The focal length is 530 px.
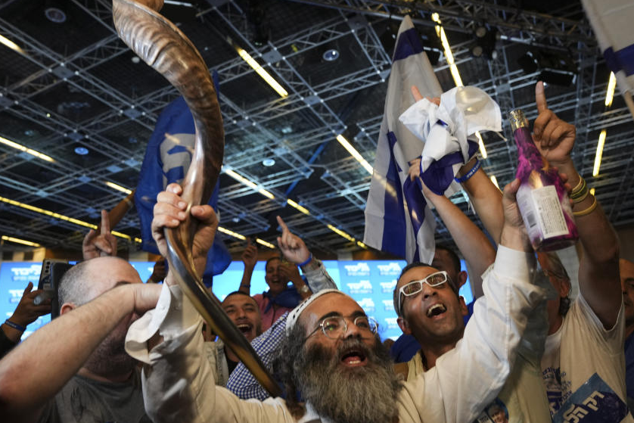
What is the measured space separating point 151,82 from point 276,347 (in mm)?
7119

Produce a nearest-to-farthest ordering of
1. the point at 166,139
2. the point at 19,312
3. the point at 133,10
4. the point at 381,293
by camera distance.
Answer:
1. the point at 133,10
2. the point at 19,312
3. the point at 166,139
4. the point at 381,293

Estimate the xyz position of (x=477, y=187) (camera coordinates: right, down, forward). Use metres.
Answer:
(0.54, -0.08, 1.80)

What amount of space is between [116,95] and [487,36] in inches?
222

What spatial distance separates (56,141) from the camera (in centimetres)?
962

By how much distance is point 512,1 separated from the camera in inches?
281

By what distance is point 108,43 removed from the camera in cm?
740

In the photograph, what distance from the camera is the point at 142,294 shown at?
50.5 inches

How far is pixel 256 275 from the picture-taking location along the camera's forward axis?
12.8 m

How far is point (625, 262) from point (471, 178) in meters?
1.47

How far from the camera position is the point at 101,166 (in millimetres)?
10445

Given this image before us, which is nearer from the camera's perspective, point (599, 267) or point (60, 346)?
point (60, 346)

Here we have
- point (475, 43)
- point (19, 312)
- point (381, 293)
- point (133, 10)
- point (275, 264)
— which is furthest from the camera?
point (381, 293)

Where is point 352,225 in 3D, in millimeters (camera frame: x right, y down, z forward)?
(1032, 394, 15162)

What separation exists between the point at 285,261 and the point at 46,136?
7.62 metres

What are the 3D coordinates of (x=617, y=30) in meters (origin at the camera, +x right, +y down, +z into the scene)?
(1.34, -0.80, 2.37)

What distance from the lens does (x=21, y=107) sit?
337 inches

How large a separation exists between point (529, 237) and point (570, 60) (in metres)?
7.43

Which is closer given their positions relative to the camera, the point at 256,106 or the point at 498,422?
the point at 498,422

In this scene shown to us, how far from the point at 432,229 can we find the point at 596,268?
976mm

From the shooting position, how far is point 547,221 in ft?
3.70

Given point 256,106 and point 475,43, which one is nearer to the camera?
point 475,43

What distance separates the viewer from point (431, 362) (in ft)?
6.24
